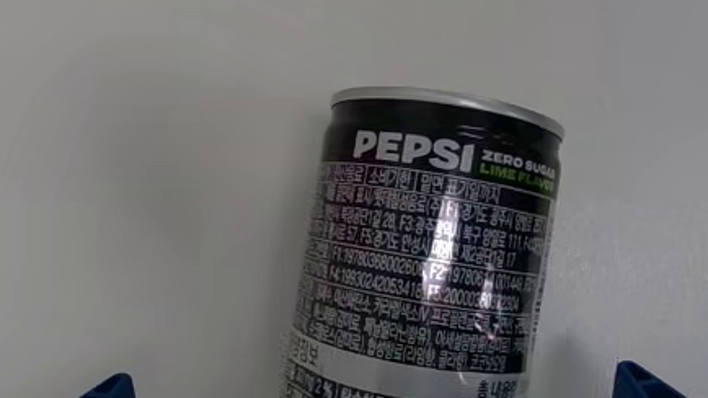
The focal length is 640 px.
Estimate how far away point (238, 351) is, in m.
0.17
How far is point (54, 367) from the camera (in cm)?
17.4
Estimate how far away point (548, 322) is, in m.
0.16
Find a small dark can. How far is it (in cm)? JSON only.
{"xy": [415, 367], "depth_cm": 11.9}
